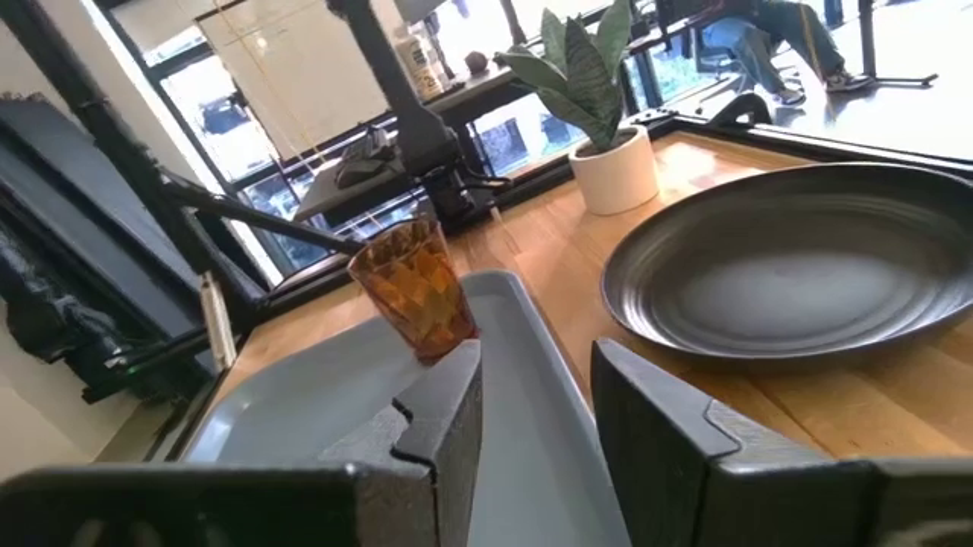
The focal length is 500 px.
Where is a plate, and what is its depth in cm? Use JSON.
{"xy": [791, 281], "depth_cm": 36.8}
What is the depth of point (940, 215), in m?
0.329
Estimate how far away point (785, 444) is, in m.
0.063
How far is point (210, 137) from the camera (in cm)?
321.5
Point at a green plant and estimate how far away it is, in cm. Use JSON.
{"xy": [589, 79], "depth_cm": 52.9}
